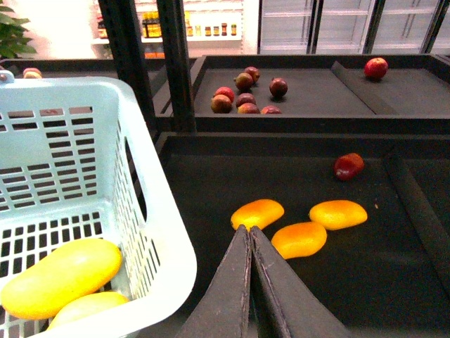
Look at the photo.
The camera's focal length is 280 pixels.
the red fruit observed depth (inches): 29.0
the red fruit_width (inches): 2.5
